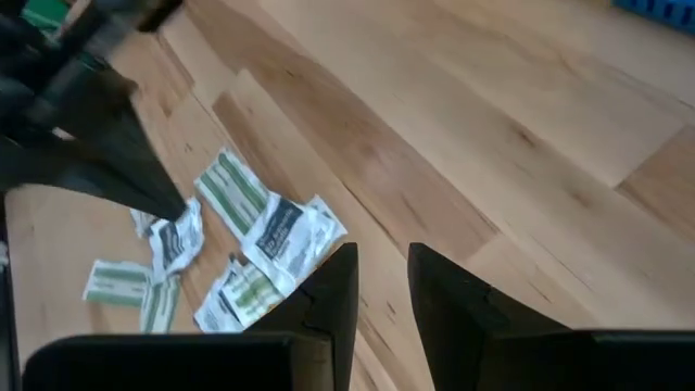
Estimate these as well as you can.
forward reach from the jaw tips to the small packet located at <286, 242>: 3.8 in.
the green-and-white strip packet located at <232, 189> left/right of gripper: Left.
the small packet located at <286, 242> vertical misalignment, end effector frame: 1.9 in down.
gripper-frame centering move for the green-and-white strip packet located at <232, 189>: 3.9 in left / 1.2 in down.
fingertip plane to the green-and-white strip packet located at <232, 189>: 5.6 in.
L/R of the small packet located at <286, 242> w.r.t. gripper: Left.
